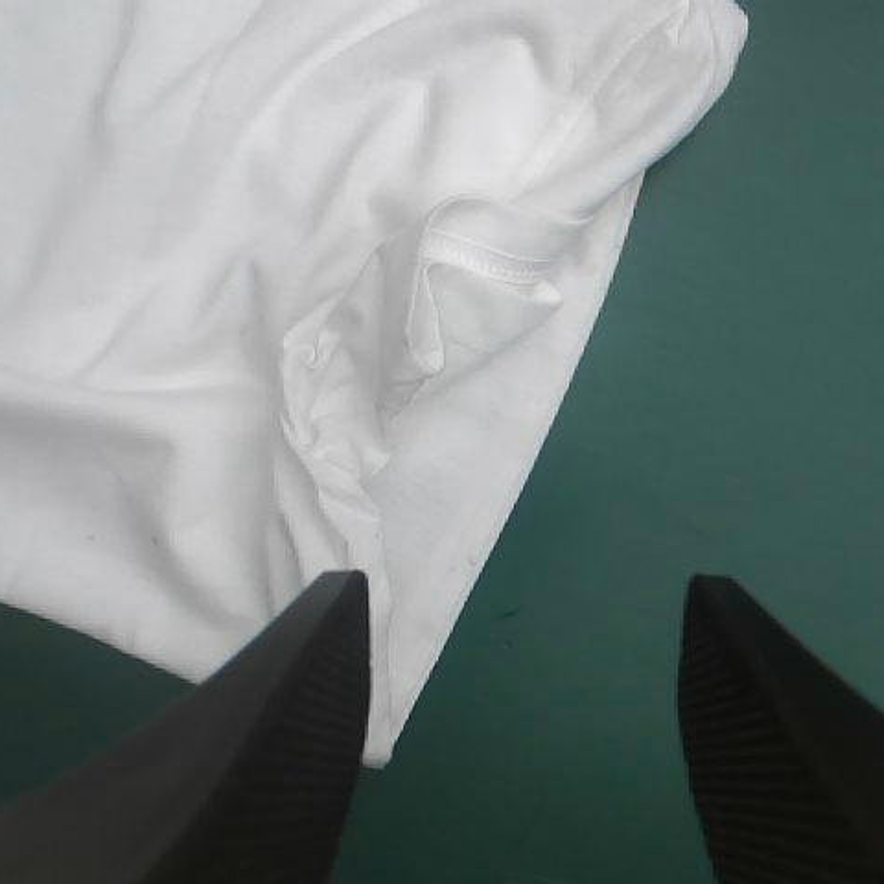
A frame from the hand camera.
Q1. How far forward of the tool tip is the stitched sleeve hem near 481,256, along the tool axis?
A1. 6.5 inches.

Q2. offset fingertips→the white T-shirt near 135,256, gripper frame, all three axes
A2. Left 4.7 inches; up 0.6 inches; forward 7.0 inches.

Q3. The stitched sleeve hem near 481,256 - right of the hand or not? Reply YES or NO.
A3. NO.

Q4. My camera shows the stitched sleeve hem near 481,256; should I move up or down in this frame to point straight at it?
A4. Up.

